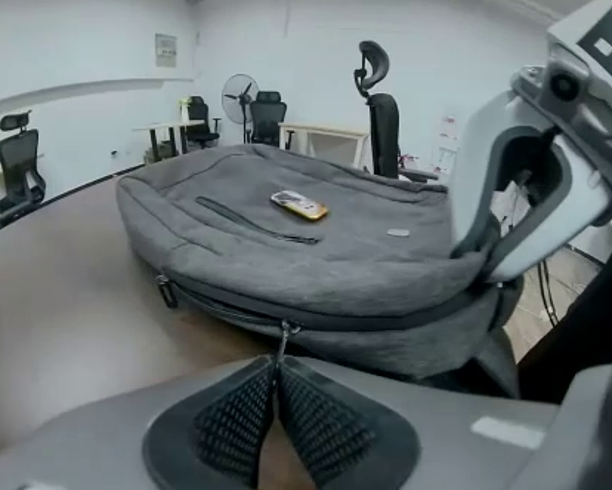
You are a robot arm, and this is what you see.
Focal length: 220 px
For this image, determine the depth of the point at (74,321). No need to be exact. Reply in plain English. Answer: Maybe 135 mm.
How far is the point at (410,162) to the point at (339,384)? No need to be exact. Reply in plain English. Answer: About 3276 mm, straight-line.
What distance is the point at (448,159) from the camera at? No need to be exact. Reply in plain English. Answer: 2625 mm from the camera.
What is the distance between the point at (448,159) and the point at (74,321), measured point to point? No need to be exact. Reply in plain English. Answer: Roughly 3452 mm in a straight line.
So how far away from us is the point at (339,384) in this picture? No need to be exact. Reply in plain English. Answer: That's 76 mm.
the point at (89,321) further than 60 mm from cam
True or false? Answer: True
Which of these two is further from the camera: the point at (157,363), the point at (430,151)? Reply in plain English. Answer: The point at (430,151), it's more distant.
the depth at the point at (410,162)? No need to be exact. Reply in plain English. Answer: I'd say 2814 mm.
